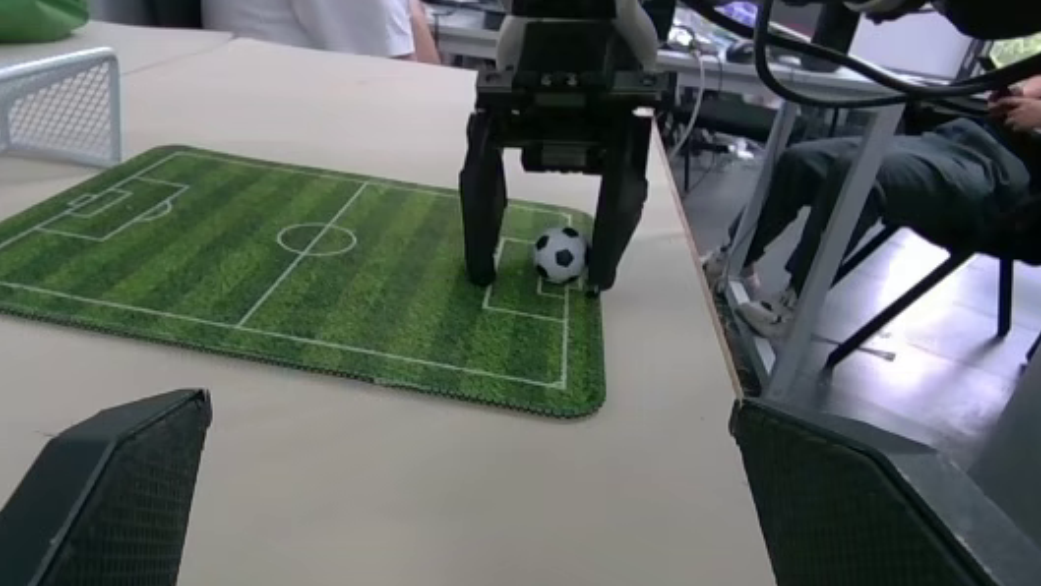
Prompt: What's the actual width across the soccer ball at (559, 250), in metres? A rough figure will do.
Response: Around 0.02 m.

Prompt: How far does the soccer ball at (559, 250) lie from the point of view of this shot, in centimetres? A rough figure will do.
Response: Around 30 cm.

